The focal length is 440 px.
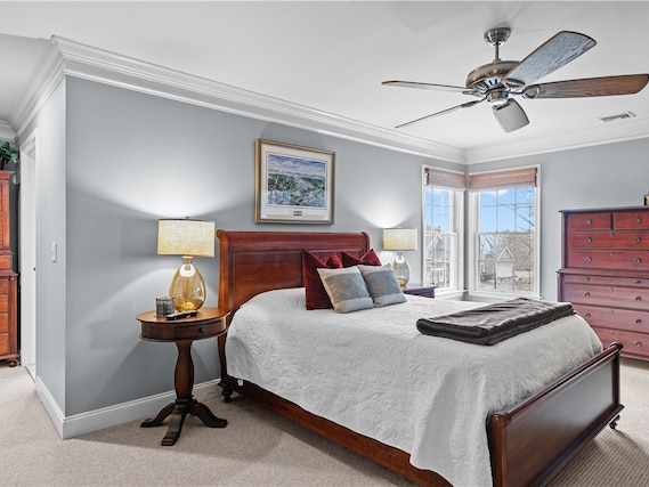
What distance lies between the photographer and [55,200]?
3036 mm

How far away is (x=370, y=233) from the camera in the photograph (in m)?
4.81

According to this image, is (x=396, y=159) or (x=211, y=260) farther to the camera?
(x=396, y=159)

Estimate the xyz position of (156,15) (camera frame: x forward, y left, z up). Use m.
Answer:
(2.38, 0.91, 1.24)

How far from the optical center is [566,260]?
4.65 m

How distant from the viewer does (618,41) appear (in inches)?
105

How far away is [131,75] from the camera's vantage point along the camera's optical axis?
305 cm

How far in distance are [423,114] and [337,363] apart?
9.13 feet

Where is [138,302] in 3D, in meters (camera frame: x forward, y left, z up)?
(3.11, 1.31, -0.42)

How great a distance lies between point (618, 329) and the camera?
4.27 metres

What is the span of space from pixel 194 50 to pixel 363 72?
3.88 feet

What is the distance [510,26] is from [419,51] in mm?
566

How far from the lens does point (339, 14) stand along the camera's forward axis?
7.82 ft

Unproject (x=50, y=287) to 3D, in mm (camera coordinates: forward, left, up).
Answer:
(3211, 1997, -325)

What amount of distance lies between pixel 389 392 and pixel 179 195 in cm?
212

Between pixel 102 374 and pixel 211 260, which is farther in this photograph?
pixel 211 260

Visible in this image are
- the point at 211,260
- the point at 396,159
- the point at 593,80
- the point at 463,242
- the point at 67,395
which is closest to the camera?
the point at 593,80

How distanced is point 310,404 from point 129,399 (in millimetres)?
1359

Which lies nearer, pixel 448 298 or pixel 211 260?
pixel 211 260

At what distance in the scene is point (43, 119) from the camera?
131 inches

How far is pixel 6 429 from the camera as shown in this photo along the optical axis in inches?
114

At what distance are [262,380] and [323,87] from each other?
7.49ft

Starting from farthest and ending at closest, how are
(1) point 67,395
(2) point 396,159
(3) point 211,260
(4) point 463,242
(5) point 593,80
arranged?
(4) point 463,242 → (2) point 396,159 → (3) point 211,260 → (1) point 67,395 → (5) point 593,80
